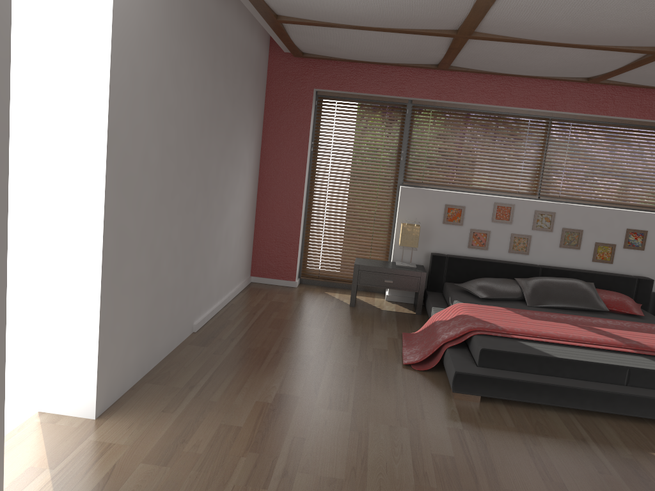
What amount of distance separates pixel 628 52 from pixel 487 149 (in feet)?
6.30

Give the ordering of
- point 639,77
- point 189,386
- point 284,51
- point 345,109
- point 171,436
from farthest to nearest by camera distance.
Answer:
point 345,109
point 284,51
point 639,77
point 189,386
point 171,436

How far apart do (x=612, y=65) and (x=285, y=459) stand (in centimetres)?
391

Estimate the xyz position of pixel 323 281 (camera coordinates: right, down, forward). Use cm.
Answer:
(-4, 40, 632)

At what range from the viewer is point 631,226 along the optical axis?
222 inches

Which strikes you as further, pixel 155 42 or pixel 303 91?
pixel 303 91

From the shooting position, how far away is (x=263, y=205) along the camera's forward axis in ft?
19.9

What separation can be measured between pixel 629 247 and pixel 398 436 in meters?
3.89

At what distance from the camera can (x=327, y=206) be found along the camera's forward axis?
619 centimetres

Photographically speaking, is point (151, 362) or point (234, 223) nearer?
point (151, 362)

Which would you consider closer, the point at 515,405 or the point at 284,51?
the point at 515,405

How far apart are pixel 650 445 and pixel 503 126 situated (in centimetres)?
359

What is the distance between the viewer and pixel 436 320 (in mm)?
4572

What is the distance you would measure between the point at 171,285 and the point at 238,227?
5.70 ft

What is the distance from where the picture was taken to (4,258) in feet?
6.52

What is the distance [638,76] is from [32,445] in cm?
510

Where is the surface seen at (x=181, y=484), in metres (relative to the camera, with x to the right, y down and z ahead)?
(-0.61, 1.00, 2.37)

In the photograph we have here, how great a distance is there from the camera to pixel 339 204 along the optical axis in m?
6.17

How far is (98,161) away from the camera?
2649 mm

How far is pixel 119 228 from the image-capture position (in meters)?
2.86

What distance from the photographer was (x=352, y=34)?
4.32 m

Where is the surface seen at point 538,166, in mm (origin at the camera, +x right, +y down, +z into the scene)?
(2199, -824, 5918)

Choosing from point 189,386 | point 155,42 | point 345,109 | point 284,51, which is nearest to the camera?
point 155,42
